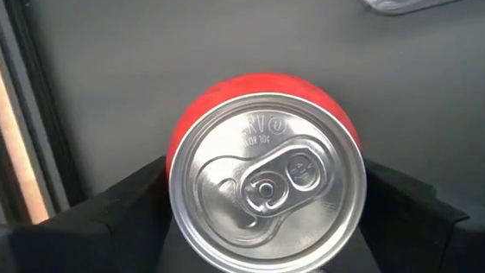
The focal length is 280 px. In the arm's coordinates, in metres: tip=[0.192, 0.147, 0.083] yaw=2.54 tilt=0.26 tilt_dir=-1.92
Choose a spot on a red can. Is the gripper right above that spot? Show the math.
Red can: at (266, 191)
Spot straight below the gripper: (260, 169)
Error right in the picture ≈ 0.001 m
Error up in the picture ≈ 0.003 m
Picture right, in the arm's axes = (cos(yaw), sin(yaw)) = (cos(2.54), sin(2.54)) = (-0.824, 0.566)
Picture up, in the arm's axes = (-sin(yaw), cos(yaw)) = (-0.566, -0.824)
Move = error right · picture right + error up · picture up = 0.001 · (-0.824, 0.566) + 0.003 · (-0.566, -0.824) = (-0.003, -0.002) m
Target = tip + move = (0.192, 0.147) + (-0.003, -0.002) = (0.189, 0.145) m
Distance to move = √((-0.003)² + (-0.002)²) = 0.004 m
Lined up (within 0.02 m)? 0.004 < 0.02, so yes
